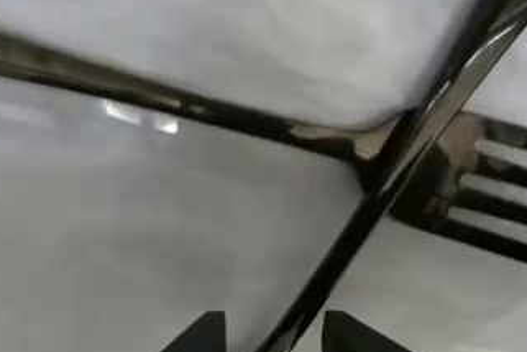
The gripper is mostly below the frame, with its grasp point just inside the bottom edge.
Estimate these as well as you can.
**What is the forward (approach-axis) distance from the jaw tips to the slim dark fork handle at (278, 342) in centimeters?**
Roughly 0.9 centimetres

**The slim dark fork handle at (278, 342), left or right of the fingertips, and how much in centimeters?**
Left: 0.2 centimetres

